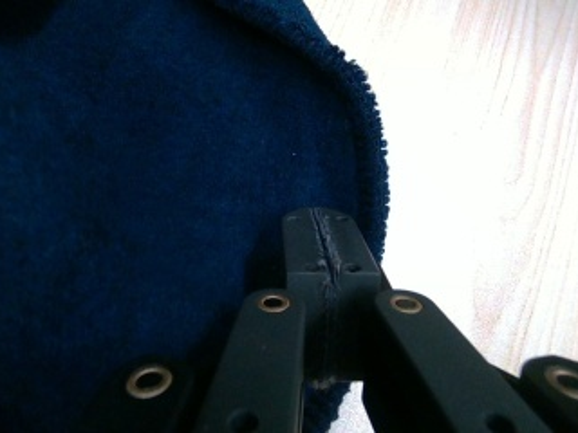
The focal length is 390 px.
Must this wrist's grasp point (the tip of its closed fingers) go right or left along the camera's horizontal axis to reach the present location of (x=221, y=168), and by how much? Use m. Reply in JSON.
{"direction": "left", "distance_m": 0.024}

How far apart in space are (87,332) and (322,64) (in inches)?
3.44

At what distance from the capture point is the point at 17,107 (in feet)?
0.303

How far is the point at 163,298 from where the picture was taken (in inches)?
3.51

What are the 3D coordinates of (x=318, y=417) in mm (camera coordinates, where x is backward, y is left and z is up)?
(-87, -7, -45)

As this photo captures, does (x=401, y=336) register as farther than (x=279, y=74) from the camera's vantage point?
No

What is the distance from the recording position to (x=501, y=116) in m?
0.149

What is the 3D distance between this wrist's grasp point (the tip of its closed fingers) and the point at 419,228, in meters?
0.039

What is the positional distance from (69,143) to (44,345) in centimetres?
4.7

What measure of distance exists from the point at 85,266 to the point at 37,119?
3.8 centimetres

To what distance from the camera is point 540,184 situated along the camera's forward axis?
0.144 m

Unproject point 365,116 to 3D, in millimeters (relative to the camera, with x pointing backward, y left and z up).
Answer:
(-103, -20, 26)

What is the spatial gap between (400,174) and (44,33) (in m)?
0.110

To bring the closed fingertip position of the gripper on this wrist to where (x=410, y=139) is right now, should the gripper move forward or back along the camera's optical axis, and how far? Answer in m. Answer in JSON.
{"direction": "forward", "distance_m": 0.024}

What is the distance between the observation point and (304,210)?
97mm

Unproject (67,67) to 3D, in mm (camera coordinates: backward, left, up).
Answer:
(-97, 56, 38)

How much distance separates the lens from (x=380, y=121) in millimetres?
105

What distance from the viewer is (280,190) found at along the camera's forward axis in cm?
10.1

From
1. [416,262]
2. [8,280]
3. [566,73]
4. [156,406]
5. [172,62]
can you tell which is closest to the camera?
[156,406]

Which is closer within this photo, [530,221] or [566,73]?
[530,221]

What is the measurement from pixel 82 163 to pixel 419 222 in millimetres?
101

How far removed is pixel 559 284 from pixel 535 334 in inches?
0.81

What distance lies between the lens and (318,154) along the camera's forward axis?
106 millimetres

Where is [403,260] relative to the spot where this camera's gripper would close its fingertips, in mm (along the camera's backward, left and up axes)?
(-11, -29, -6)

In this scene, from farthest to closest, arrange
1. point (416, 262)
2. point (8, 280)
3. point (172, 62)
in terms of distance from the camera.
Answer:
point (416, 262) > point (172, 62) > point (8, 280)

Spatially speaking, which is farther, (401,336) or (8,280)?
(8,280)

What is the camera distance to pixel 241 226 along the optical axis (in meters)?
0.097
